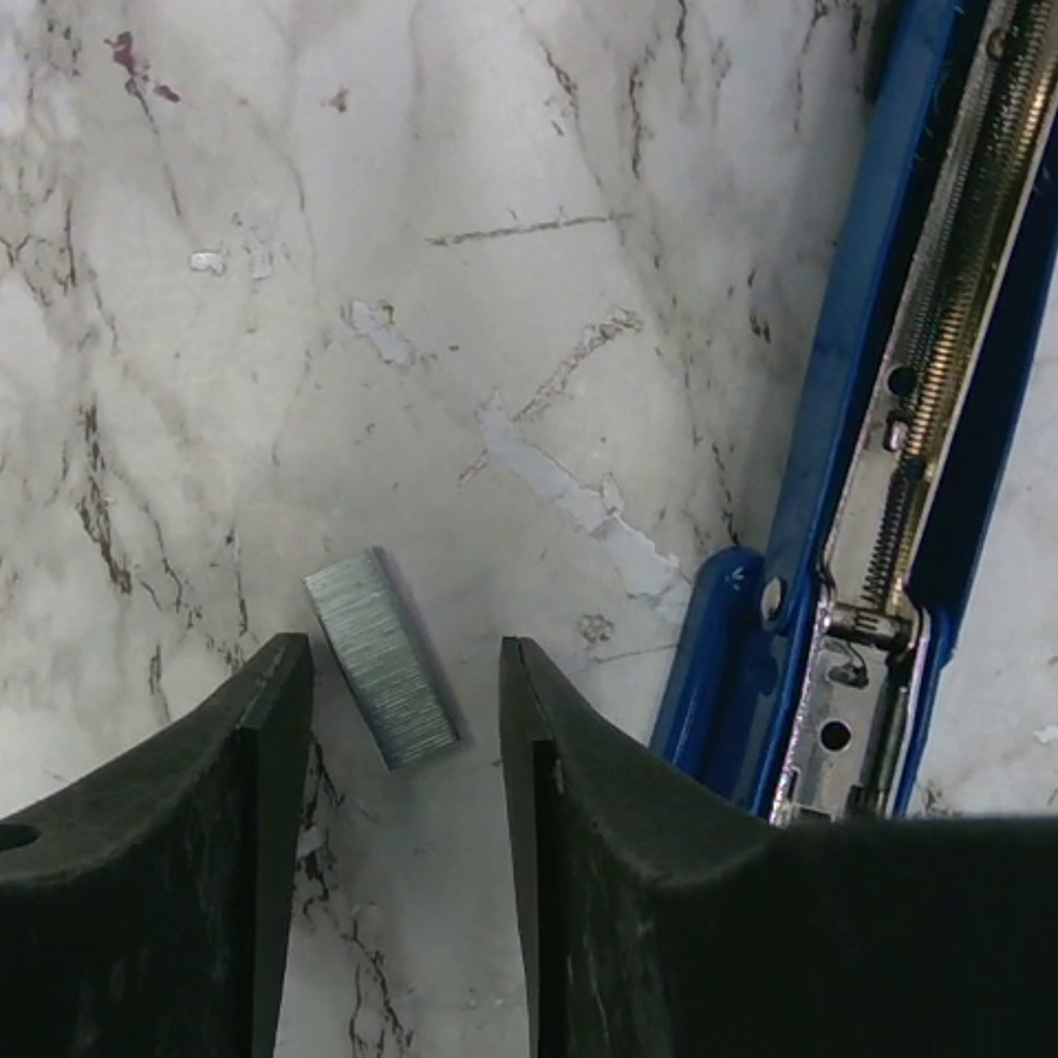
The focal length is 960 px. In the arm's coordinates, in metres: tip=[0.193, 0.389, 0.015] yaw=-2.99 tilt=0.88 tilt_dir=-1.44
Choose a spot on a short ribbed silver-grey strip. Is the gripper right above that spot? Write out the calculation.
Short ribbed silver-grey strip: pixel (364, 611)
Where the gripper would land: (410, 654)
Gap right in the image ≈ -0.007 m
Gap up in the image ≈ 0.007 m
Image right, in the arm's axes = (cos(yaw), sin(yaw)) = (cos(-2.99), sin(-2.99)) = (-0.989, -0.151)
Image up, in the arm's axes = (-sin(yaw), cos(yaw)) = (0.151, -0.989)
Move = gap right × image right + gap up × image up = -0.007 × (-0.989, -0.151) + 0.007 × (0.151, -0.989) = (0.008, -0.006) m
Goal = tip + move = (0.193, 0.389) + (0.008, -0.006) = (0.201, 0.383) m
Length of the move = √(0.008² + (-0.006)²) = 0.010 m
Lined up (within 0.02 m)? 0.010 < 0.02, so yes
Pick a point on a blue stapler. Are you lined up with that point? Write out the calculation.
Blue stapler: pixel (825, 618)
Where the gripper would land: (410, 654)
Gap right in the image ≈ 0.056 m
Gap up in the image ≈ 0.007 m
Image right, in the arm's axes = (cos(yaw), sin(yaw)) = (cos(-2.99), sin(-2.99)) = (-0.989, -0.151)
Image up, in the arm's axes = (-sin(yaw), cos(yaw)) = (0.151, -0.989)
Move = gap right × image right + gap up × image up = 0.056 × (-0.989, -0.151) + 0.007 × (0.151, -0.989) = (-0.054, -0.015) m
Goal = tip + move = (0.193, 0.389) + (-0.054, -0.015) = (0.139, 0.374) m
Length of the move = √((-0.054)² + (-0.015)²) = 0.056 m
Lined up (within 0.02 m)? 0.056 ≥ 0.02, so no
